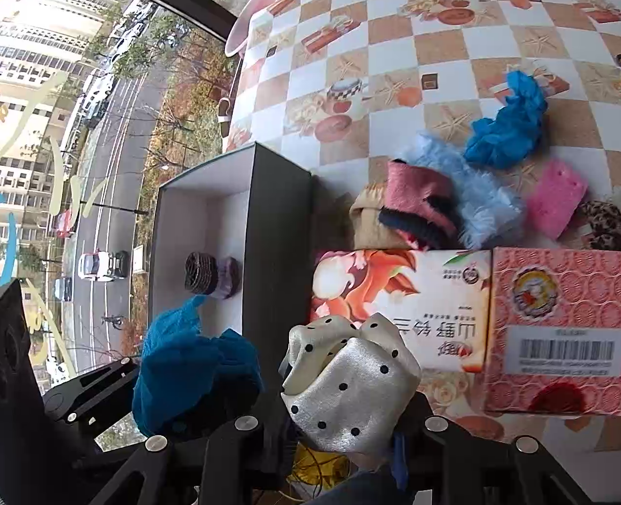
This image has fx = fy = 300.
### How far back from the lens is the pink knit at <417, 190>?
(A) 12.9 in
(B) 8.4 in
B

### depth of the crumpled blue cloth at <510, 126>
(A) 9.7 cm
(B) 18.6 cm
B

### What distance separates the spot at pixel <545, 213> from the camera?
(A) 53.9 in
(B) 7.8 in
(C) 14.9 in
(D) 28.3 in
B

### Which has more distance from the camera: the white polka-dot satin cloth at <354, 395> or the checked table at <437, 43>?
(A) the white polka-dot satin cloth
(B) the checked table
B

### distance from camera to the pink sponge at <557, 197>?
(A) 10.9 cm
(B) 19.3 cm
B

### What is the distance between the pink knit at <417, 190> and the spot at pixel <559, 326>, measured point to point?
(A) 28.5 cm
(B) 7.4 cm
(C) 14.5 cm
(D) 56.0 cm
C

